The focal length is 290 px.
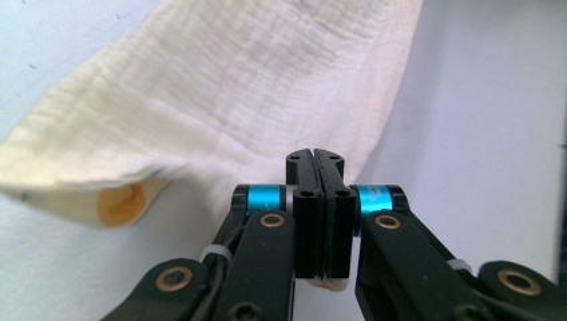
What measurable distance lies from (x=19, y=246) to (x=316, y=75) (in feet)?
0.585

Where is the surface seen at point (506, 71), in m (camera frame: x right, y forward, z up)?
(0.158, 0.204, 0.063)

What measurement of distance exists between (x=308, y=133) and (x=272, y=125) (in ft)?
0.069

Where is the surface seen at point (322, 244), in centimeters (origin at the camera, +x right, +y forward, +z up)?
(1.1, 8.1, -2.3)

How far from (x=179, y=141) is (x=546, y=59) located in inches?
10.40

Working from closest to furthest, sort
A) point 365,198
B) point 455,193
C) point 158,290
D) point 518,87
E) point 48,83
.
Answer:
point 158,290 → point 365,198 → point 455,193 → point 48,83 → point 518,87

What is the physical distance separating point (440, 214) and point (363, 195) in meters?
0.093

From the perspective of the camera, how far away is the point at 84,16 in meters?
0.208

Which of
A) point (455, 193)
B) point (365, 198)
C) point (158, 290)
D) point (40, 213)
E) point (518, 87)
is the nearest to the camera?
point (158, 290)

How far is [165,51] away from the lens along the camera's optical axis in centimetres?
17.8

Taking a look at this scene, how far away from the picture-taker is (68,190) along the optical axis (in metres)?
0.119

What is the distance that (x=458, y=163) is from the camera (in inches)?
6.53

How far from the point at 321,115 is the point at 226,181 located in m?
0.070

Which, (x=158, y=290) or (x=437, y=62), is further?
(x=437, y=62)

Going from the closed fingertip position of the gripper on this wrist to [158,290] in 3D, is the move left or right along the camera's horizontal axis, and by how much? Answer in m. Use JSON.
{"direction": "left", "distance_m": 0.033}

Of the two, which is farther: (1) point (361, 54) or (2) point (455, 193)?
(1) point (361, 54)

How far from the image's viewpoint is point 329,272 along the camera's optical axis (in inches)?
3.16

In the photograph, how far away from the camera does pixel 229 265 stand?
6.3 centimetres

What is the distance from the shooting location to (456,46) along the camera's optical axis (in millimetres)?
214

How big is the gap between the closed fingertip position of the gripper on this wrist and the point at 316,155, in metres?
0.011

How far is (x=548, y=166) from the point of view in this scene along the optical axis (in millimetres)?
169

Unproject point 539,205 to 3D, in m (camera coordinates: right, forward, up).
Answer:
(0.139, 0.157, -0.024)

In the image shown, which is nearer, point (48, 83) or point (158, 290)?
point (158, 290)

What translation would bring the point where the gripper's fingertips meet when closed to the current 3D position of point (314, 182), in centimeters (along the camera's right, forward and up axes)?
(0.0, -2.9, 0.1)

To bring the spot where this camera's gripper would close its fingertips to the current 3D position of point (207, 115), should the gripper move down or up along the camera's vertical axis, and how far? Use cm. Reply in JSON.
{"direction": "up", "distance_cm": 3.3}

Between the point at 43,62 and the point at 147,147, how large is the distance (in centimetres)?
10.9

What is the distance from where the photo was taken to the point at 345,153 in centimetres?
16.0
